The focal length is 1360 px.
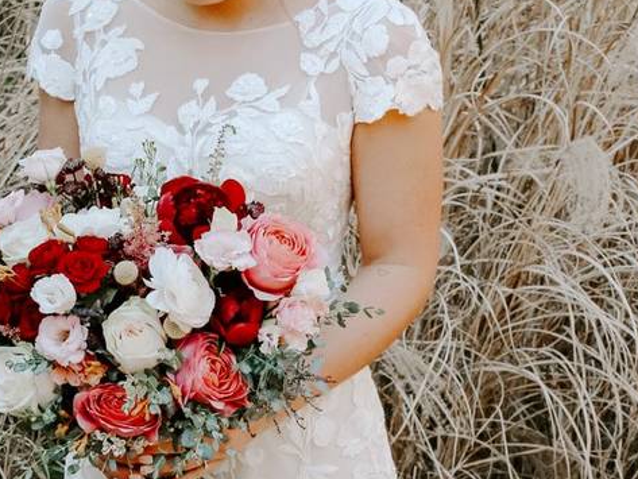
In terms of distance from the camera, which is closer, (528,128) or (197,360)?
(197,360)

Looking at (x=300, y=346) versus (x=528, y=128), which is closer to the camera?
(x=300, y=346)

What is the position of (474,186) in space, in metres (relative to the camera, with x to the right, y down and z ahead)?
(0.36, -0.12, 3.19)

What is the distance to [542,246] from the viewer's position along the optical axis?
3.12 m

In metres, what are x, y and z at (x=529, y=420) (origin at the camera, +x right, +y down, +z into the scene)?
(0.51, 0.44, 3.35)

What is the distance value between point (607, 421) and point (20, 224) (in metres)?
2.04

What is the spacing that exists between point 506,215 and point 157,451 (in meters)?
1.64

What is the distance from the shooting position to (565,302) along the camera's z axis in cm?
324

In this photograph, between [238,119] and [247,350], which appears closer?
[247,350]

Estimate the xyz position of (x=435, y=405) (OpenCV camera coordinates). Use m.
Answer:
(0.27, 0.39, 3.19)

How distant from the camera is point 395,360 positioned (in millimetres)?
3018

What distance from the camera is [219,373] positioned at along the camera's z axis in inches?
65.3

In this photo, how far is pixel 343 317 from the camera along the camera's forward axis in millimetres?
1811

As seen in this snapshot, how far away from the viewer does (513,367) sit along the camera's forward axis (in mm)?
3039

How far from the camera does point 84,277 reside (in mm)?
1618

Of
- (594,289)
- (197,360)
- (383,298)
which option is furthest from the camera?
(594,289)

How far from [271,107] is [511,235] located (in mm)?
1292

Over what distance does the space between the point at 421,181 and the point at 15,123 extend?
1661 mm

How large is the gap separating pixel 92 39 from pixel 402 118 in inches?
20.7

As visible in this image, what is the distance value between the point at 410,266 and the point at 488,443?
1.19 metres

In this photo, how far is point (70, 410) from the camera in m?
1.73

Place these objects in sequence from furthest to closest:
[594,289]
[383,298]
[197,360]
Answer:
[594,289] > [383,298] > [197,360]

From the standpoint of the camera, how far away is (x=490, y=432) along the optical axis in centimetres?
317
